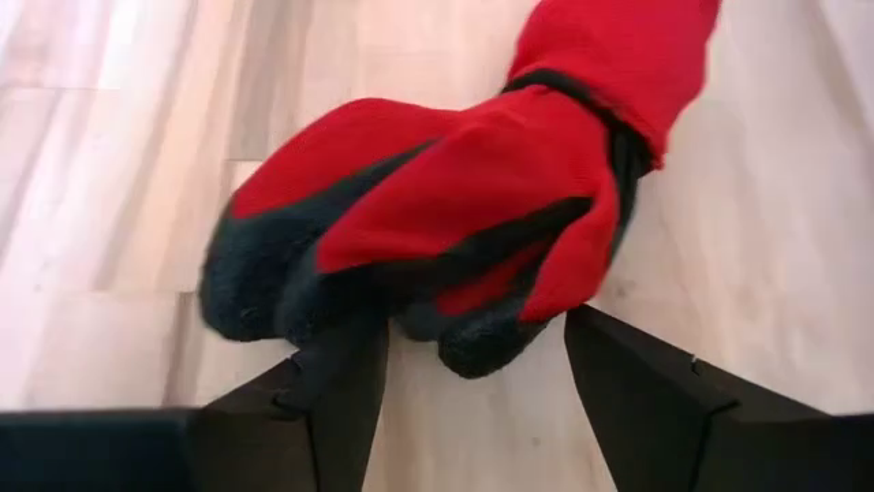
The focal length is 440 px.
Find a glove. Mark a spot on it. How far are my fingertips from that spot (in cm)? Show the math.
Where the fingertips would meet: pixel (481, 327), depth ≈ 11.0 cm
Glove: pixel (434, 216), depth ≈ 9.4 cm
Ahead = object depth - fingertip depth = 9.4 - 11.0 = -1.6 cm
Right of the fingertips ≈ -1.1 cm
Down from the fingertips ≈ -2.6 cm
Distance = √(ahead² + right² + down²) = √((-1.6)² + (-1.1)² + (-2.6)²) = 3.2 cm
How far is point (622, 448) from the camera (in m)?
0.080
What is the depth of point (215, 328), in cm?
10.3
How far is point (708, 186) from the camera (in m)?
0.179
